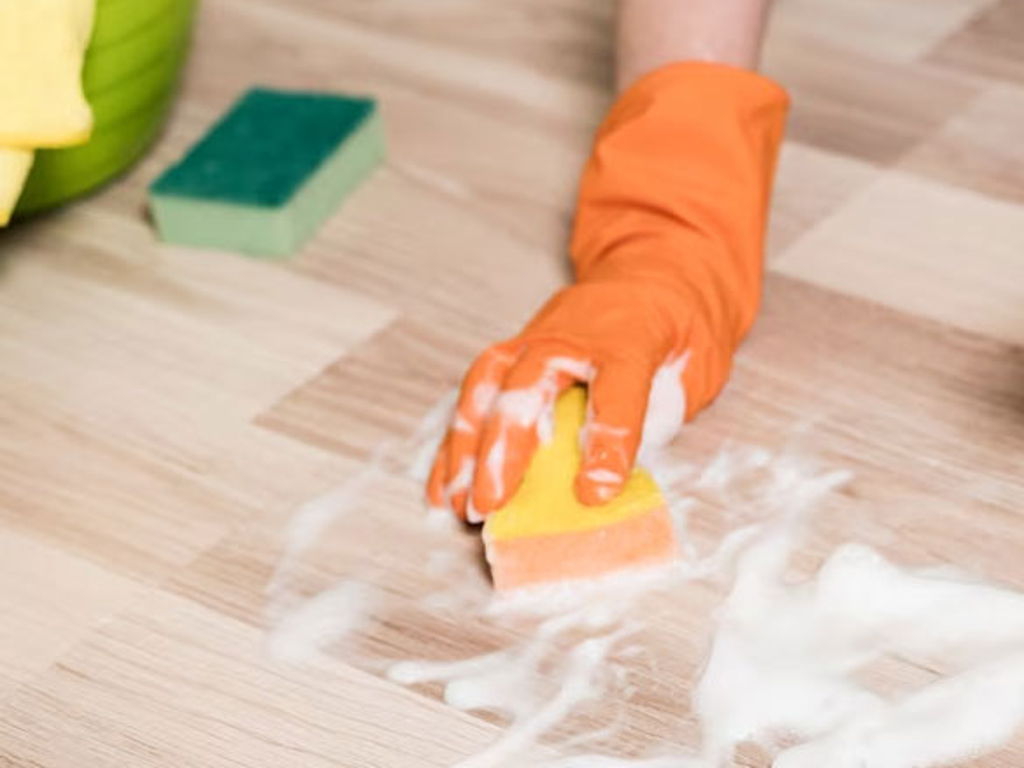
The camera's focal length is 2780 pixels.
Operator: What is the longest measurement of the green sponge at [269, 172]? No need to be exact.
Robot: About 0.12 m.
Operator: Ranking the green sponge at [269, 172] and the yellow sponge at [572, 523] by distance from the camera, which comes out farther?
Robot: The green sponge.
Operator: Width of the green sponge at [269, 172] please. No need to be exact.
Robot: About 0.07 m.
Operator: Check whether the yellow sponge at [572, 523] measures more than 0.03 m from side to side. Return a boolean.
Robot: True
